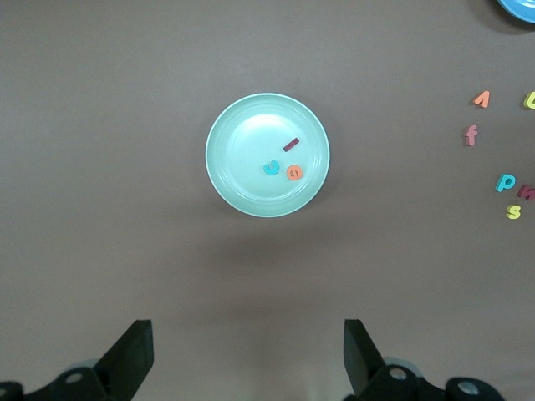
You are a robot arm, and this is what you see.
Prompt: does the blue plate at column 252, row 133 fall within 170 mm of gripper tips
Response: Nope.

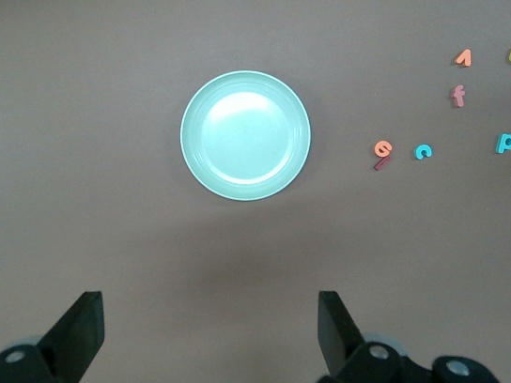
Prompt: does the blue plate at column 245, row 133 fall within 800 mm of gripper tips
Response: Yep.

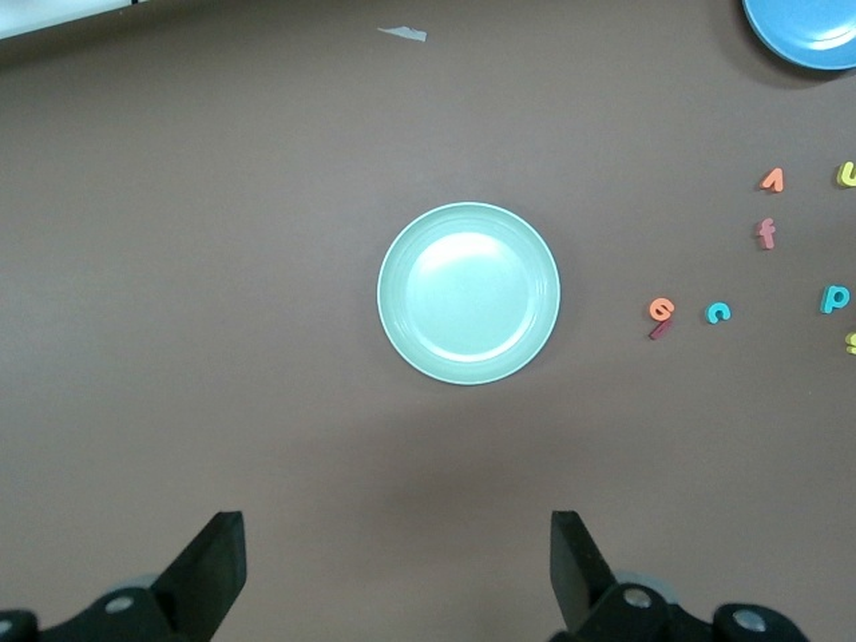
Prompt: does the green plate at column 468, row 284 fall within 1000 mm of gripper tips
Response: Yep.

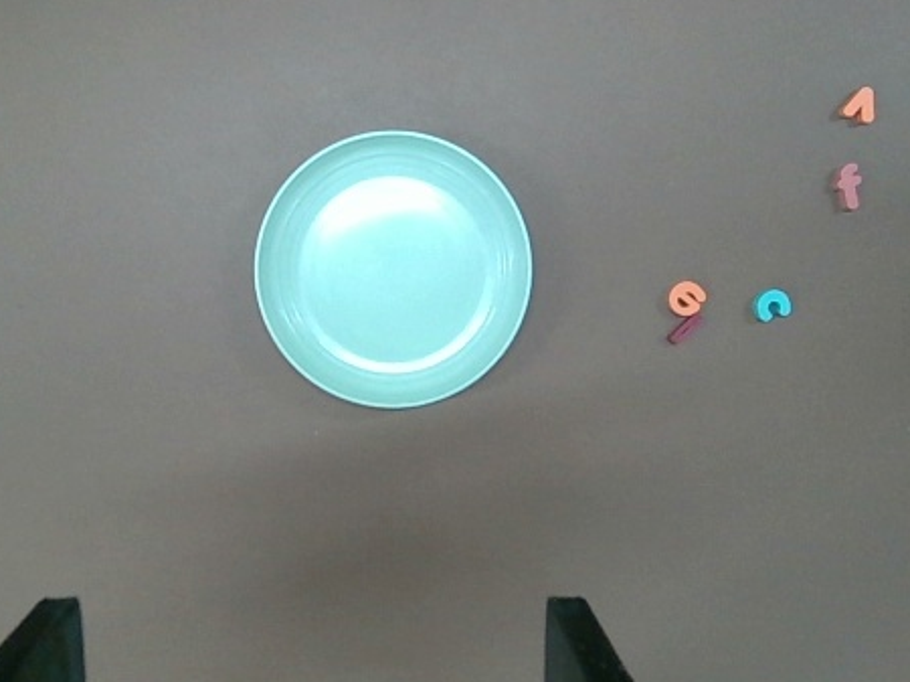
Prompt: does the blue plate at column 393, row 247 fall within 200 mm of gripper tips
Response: Nope.

